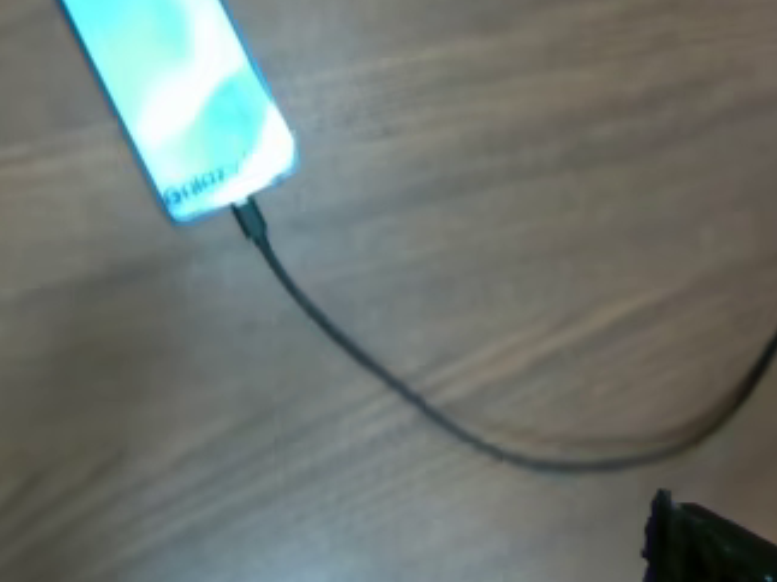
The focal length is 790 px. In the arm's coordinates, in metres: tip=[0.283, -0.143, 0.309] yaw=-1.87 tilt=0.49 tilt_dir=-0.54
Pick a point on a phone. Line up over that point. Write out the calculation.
Phone: at (184, 82)
Where the gripper would land: (194, 336)
Gap right in the image ≈ -0.007 m
Gap up in the image ≈ 0.130 m
Image right, in the arm's axes = (cos(yaw), sin(yaw)) = (cos(-1.87), sin(-1.87)) = (-0.295, -0.956)
Image up, in the arm's axes = (-sin(yaw), cos(yaw)) = (0.956, -0.295)
Move = gap right * image right + gap up * image up = -0.007 * (-0.295, -0.956) + 0.130 * (0.956, -0.295) = (0.126, -0.032) m
New position = tip + move = (0.283, -0.143) + (0.126, -0.032) = (0.409, -0.175) m
Length of the move = sqrt(0.126^2 + (-0.032)^2) = 0.130 m
Lined up already (within 0.02 m)? 0.130 >= 0.02, so no
